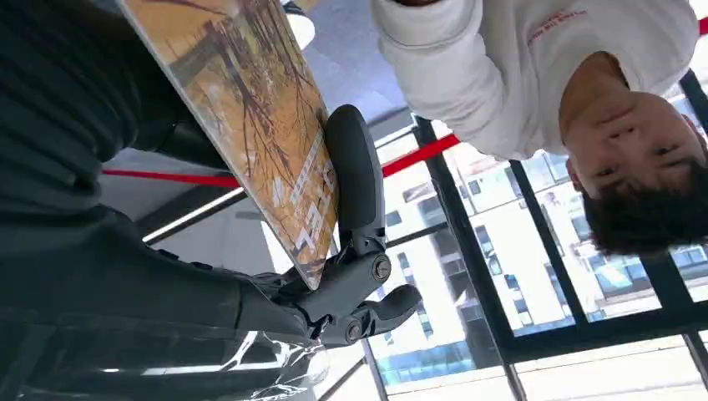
- Is the point at [492, 253] or is the point at [406, 272] the farther one from the camera?
= point at [406, 272]
- For this image, determine the depth of the point at [584, 268]. Report lengths in centimeters. A rough figure will do. Number only.
= 270
- Is the point at [573, 330] nearer to the camera than the point at [471, 380], or the other way round?
= point at [573, 330]
